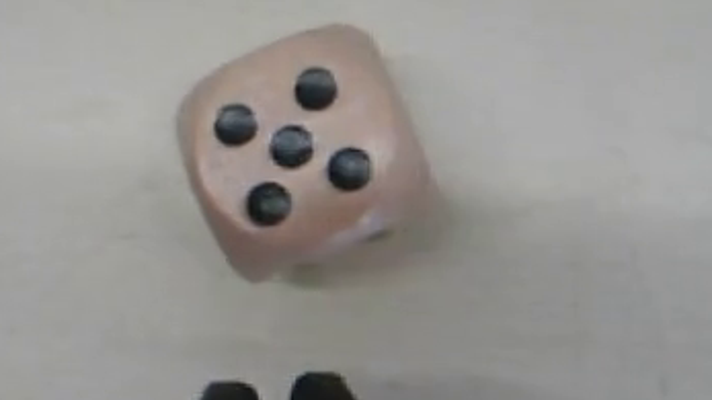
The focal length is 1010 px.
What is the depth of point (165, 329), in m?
0.162
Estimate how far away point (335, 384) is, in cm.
11.5
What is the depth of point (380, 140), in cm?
12.9
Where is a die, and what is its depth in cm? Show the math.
Location: (302, 154)
Edge pixels: (197, 196), (401, 105)
Apparent span = √((401 - 197)² + (196 - 105)²) = 223 px
True span ≈ 2.9 cm
Depth = focal length · true span / apparent span = 1010 · 2.9 / 223 = 13.1 cm
